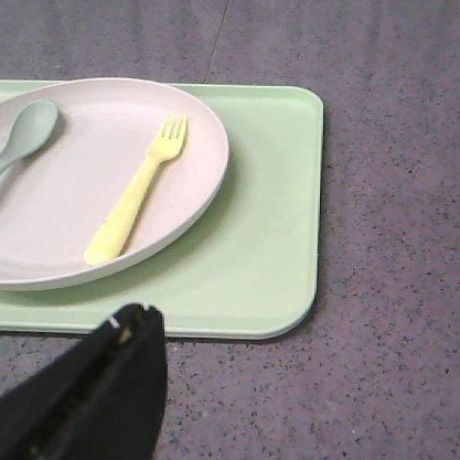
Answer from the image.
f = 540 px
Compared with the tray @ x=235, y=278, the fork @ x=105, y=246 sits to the left in the photo.
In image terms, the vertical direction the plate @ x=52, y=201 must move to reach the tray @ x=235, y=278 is down.
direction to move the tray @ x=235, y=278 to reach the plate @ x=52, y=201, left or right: left
